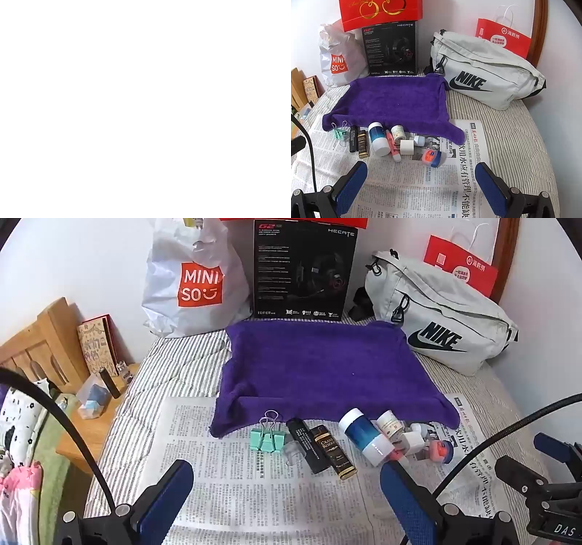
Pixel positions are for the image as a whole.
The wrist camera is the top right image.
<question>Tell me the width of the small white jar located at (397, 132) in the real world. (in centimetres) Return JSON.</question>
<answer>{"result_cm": 3}</answer>
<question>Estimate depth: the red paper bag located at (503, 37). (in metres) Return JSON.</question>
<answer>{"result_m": 0.30}</answer>
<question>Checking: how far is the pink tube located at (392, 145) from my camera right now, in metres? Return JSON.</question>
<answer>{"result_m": 0.27}</answer>
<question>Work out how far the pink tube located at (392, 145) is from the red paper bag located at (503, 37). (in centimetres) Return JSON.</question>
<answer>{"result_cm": 53}</answer>
